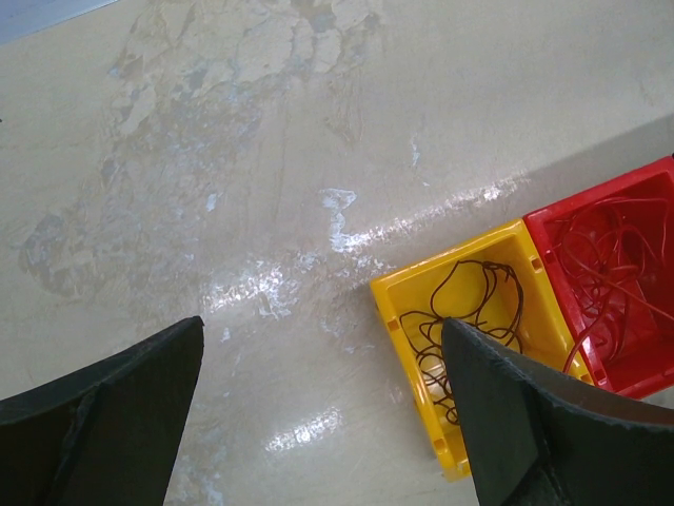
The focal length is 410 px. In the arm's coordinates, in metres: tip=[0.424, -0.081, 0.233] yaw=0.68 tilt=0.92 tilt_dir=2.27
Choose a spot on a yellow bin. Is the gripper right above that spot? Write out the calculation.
Yellow bin: at (453, 300)
Going straight down, the gripper lands at: (334, 302)
Gap right in the picture ≈ 0.106 m
Gap up in the picture ≈ 0.002 m
Picture right, in the arm's axes = (cos(yaw), sin(yaw)) = (cos(0.68), sin(0.68)) = (0.778, 0.629)
Picture up, in the arm's axes = (-sin(yaw), cos(yaw)) = (-0.629, 0.778)
Move = gap right × picture right + gap up × picture up = 0.106 × (0.778, 0.629) + 0.002 × (-0.629, 0.778) = (0.081, 0.068) m
Target = tip + move = (0.424, -0.081) + (0.081, 0.068) = (0.505, -0.013) m
Length of the move = √(0.081² + 0.068²) = 0.106 m
Lined up (within 0.02 m)? 0.106 ≥ 0.02, so no
